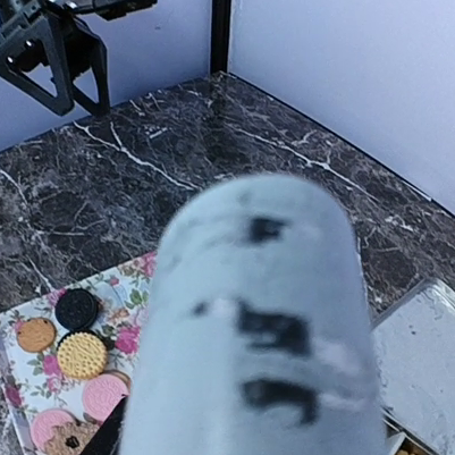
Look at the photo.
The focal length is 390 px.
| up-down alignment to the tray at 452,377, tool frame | down: 21.7 cm |
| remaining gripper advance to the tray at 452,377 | 17.2 cm |
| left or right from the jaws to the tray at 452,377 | right |
